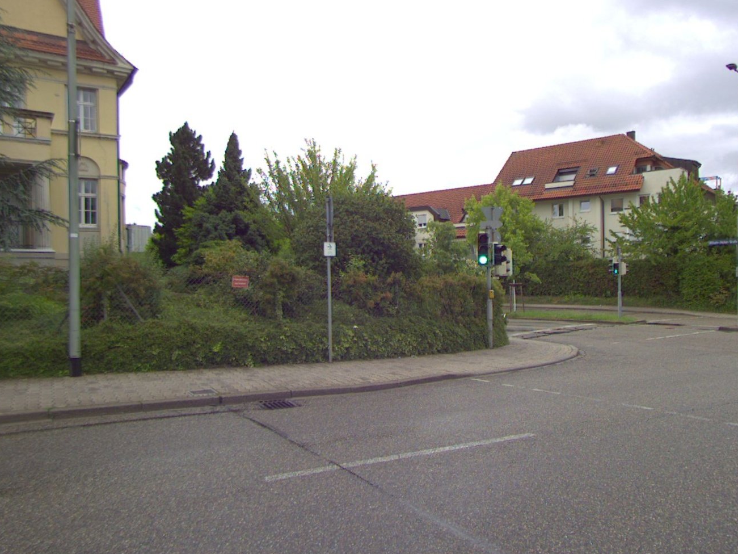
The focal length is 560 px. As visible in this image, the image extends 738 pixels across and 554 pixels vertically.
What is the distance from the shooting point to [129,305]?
357 inches

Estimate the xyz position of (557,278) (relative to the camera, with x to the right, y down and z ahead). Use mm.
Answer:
(14456, 127, 42769)

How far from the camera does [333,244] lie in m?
12.8

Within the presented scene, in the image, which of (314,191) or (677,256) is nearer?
(314,191)

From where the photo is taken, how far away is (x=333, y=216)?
43.0ft

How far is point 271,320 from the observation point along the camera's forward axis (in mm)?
10312

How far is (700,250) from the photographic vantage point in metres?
35.4

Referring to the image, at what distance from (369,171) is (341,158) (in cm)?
185

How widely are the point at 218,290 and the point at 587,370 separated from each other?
7.63 metres

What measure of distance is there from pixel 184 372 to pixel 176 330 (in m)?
0.83

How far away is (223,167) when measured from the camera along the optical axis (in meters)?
20.0

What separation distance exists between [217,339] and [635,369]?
7.74 metres

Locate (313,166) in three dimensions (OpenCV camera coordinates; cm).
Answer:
(-167, -322, 1694)

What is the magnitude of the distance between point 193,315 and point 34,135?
450 inches

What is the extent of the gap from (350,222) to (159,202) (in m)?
11.8

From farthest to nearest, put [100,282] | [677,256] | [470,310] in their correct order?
[677,256] → [470,310] → [100,282]

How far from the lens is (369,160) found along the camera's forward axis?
17.6 metres

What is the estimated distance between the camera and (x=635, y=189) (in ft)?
148

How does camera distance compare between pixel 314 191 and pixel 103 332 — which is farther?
pixel 314 191

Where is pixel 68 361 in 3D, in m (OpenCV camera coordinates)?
(-4.50, 1.21, 8.37)

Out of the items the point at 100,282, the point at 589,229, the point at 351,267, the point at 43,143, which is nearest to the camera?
the point at 100,282

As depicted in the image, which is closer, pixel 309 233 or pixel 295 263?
pixel 295 263

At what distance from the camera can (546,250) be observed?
42880 mm
